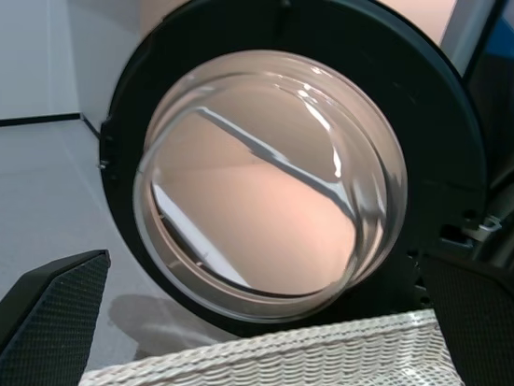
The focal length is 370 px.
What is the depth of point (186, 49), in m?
0.355
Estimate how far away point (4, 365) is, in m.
0.062
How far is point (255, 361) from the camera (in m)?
0.298
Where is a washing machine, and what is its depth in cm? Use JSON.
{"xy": [293, 147], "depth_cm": 33.5}
